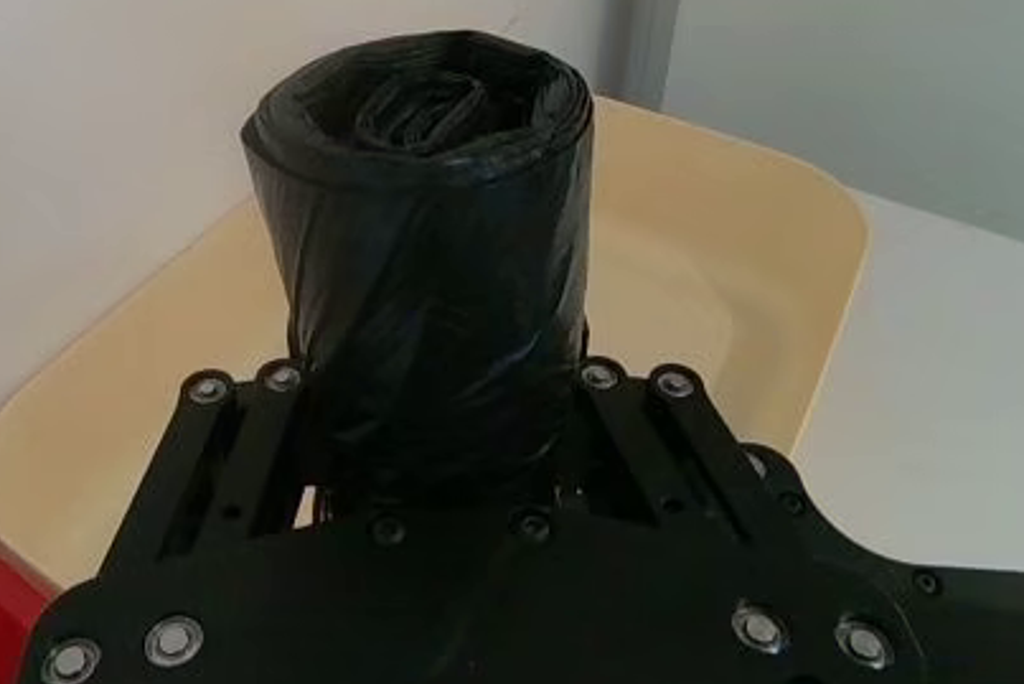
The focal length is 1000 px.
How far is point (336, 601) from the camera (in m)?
0.107
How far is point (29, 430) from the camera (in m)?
0.376
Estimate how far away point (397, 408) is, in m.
0.132
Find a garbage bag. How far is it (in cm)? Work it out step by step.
Pixel: (410, 392)
Edge pixels: (398, 38), (501, 487)
Apparent span = sqrt((501 - 398)^2 + (487 - 38)^2) = 461 px
Real span ≈ 6.4 cm
Depth = focal length * real span / apparent span = 1000 * 6.4 / 461 = 13.9 cm
